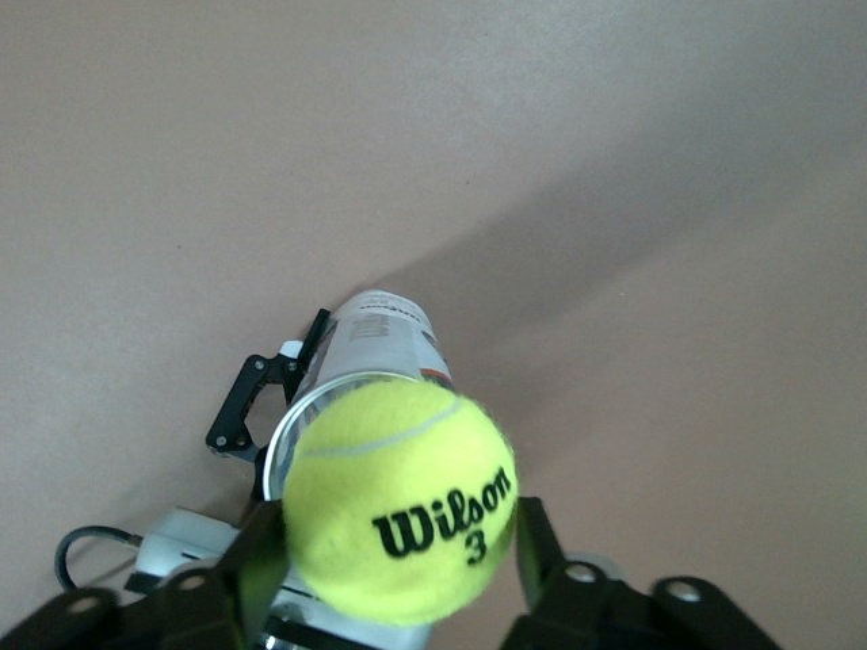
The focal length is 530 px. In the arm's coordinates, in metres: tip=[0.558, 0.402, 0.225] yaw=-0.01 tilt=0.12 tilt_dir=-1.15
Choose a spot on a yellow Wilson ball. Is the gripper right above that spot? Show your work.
Yellow Wilson ball: at (397, 499)
Going straight down, the gripper lands at: (402, 517)
Error right in the image: about 0.000 m
Error up in the image: about 0.027 m
Image right, in the arm's axes = (cos(yaw), sin(yaw)) = (cos(-0.01), sin(-0.01)) = (1.000, -0.010)
Image up, in the arm's axes = (-sin(yaw), cos(yaw)) = (0.010, 1.000)
Move = error right * image right + error up * image up = 0.000 * (1.000, -0.010) + 0.027 * (0.010, 1.000) = (0.000, 0.027) m
New position = tip + move = (0.558, 0.402) + (0.000, 0.027) = (0.558, 0.429) m
Distance to move = sqrt(0.000^2 + 0.027^2) = 0.027 m
Lined up (within 0.02 m)? 0.027 >= 0.02, so no
